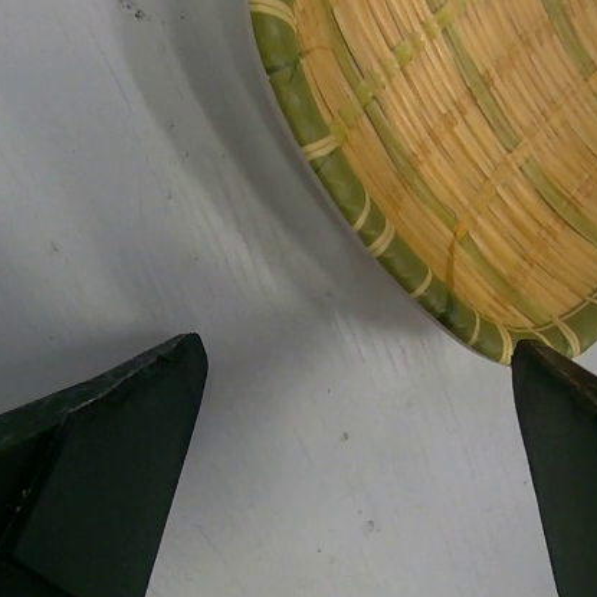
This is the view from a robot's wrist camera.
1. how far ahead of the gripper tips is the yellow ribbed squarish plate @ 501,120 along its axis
Around 82 millimeters to go.
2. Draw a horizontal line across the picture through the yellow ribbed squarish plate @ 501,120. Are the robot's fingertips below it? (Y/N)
Y.
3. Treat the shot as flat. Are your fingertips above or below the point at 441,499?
The fingertips appear above the point at 441,499 in the shot.
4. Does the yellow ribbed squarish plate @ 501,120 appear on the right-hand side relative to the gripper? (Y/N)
Y
